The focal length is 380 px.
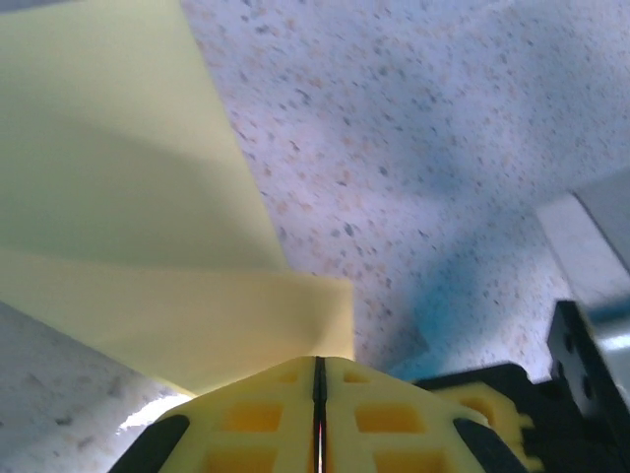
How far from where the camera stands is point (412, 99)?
0.147 metres

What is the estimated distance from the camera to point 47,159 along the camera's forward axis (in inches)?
3.20

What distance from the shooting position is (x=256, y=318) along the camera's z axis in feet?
0.369

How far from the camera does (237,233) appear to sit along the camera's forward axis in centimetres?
10.8

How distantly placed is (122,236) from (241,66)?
55mm

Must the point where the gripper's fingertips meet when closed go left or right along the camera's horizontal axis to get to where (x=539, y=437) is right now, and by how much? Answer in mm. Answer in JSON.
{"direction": "right", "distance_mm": 61}

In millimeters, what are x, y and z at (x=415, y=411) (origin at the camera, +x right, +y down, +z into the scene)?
(18, 30, 66)

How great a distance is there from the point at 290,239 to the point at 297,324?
2.7 cm

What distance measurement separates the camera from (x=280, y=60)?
0.367 feet

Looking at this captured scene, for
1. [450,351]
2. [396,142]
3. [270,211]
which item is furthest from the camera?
[450,351]

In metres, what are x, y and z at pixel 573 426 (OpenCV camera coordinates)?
(0.073, 0.053, 0.107)

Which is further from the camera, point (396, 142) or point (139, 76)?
point (396, 142)

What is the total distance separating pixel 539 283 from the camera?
223 mm

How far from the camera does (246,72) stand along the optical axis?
4.18 inches

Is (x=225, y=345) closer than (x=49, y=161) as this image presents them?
No

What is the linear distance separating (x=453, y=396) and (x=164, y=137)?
11.6cm

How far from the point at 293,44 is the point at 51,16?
6.1 centimetres

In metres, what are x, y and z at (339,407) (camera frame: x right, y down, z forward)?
(0.004, 0.030, 0.066)

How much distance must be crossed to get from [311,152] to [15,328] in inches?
3.45

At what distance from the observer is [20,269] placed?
8.0cm

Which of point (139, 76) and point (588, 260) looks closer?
point (588, 260)

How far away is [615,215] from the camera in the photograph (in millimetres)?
74

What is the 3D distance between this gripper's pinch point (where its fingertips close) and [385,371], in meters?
0.066

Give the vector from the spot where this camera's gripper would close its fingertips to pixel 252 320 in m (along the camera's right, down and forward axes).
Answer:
(-0.019, -0.010, 0.019)

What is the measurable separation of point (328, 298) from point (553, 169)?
175 millimetres

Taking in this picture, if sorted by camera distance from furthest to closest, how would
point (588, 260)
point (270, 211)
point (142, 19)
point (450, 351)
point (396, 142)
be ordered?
point (450, 351) → point (396, 142) → point (270, 211) → point (142, 19) → point (588, 260)

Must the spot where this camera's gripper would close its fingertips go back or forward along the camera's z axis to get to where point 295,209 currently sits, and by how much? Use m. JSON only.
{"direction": "forward", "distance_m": 0.026}
